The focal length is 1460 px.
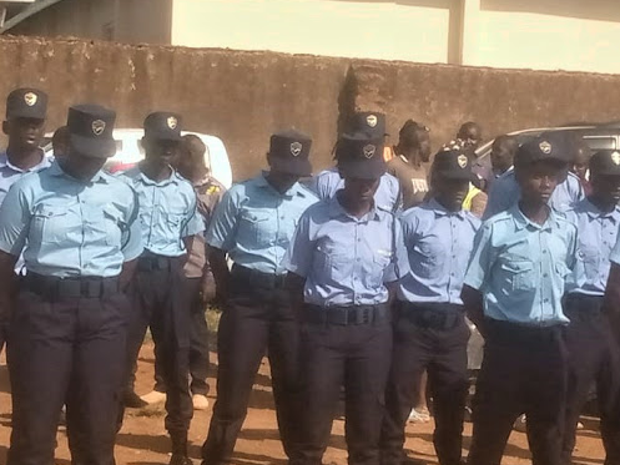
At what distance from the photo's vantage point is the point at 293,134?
27.0 ft

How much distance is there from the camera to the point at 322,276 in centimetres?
748

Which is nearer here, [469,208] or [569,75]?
[469,208]

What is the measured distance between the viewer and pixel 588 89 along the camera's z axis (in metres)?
18.7

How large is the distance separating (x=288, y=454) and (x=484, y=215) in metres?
2.33

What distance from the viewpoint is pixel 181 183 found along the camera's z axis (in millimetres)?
9318

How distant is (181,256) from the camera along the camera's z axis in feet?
30.0

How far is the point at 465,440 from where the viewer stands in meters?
10.8

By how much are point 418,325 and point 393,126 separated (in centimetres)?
976

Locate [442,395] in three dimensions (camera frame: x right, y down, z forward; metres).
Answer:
(0.76, 0.94, 8.41)

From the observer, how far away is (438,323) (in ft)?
27.3

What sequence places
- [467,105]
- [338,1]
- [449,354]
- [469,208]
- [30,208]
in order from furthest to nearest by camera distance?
1. [338,1]
2. [467,105]
3. [469,208]
4. [449,354]
5. [30,208]

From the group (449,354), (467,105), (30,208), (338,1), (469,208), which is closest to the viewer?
(30,208)

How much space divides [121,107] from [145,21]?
5648 millimetres

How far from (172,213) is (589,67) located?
14842 mm

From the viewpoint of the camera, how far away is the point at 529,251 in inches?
290

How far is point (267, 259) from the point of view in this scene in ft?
27.1

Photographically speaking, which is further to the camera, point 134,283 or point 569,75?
point 569,75

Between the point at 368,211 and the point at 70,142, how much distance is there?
5.29ft

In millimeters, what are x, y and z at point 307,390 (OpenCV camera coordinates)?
(-13, 810, 7474)

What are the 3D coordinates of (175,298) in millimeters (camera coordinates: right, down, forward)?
(-829, 407, 9027)

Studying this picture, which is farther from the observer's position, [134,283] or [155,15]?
[155,15]

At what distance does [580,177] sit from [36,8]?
61.2 feet
